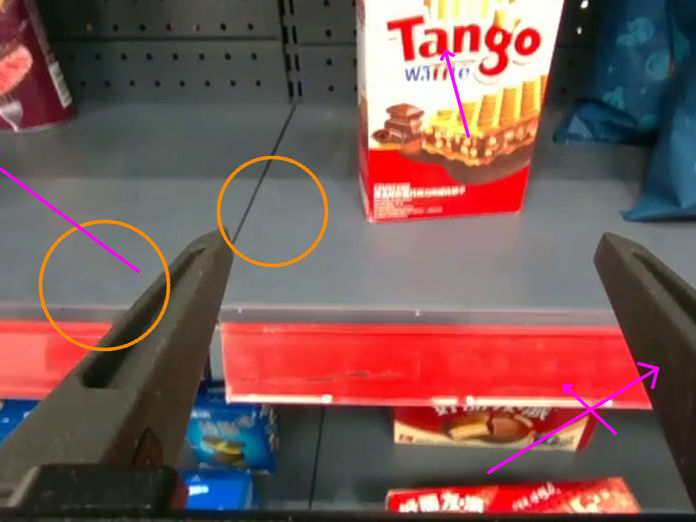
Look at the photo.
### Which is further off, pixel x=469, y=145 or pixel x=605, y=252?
Pixel x=469, y=145.

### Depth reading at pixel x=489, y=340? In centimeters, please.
Roughly 26 centimeters.

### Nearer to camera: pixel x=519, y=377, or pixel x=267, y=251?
Pixel x=519, y=377.

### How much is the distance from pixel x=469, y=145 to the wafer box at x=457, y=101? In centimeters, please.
Roughly 3 centimeters.

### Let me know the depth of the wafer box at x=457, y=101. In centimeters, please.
Roughly 28 centimeters.

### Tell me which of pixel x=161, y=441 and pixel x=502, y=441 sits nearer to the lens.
Pixel x=161, y=441.

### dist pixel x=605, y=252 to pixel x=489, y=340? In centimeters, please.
Roughly 16 centimeters.

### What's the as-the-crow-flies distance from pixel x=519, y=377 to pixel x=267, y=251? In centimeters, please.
Roughly 17 centimeters.

